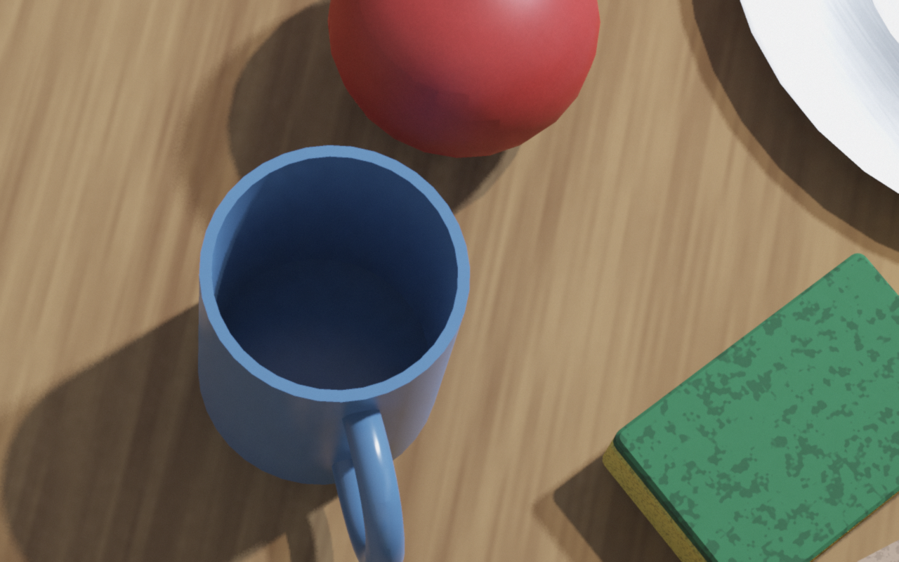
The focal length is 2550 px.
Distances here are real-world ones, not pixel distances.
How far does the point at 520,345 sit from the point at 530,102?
0.239ft

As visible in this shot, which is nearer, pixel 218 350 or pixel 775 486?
pixel 218 350

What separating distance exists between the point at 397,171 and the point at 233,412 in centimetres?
8.0

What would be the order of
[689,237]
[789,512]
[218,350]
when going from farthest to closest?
[689,237] → [789,512] → [218,350]

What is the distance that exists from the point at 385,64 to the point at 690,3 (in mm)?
119

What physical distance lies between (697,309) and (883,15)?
0.11m

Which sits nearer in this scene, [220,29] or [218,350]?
[218,350]

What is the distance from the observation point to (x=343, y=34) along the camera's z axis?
691 mm

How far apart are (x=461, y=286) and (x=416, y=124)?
73 mm

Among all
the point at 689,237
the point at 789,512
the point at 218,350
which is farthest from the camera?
the point at 689,237

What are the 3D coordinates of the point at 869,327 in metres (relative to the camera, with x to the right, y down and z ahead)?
(0.116, 0.013, 0.701)

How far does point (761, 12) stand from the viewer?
2.429 feet

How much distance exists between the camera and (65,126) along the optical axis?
72.5 cm

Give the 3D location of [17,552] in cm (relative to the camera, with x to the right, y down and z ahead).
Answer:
(-11.6, 7.3, 68.5)

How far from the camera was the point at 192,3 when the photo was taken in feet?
2.43

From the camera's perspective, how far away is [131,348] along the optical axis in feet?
2.32

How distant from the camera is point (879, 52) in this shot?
2.458 feet

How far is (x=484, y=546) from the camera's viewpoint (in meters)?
0.70

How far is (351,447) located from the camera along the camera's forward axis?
2.068ft

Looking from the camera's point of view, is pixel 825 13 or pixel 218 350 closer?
pixel 218 350

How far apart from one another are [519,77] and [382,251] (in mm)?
61

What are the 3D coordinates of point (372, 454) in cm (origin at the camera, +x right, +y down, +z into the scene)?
(-1.9, 4.3, 62.7)

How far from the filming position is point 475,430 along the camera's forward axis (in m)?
0.71
